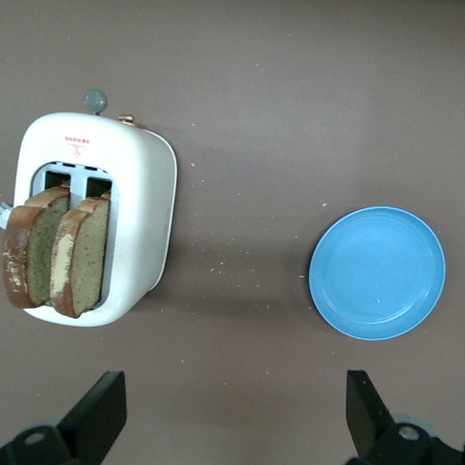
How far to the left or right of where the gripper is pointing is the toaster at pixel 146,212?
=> Left 4 in.
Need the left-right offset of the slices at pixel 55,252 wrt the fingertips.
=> Left 6 in.
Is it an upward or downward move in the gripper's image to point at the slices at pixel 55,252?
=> Up.
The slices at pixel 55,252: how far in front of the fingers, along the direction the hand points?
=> 6 in.
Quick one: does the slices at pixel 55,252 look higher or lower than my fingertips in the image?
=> Higher.
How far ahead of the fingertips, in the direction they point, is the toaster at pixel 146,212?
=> 10 in.
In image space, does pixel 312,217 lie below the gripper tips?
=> No.
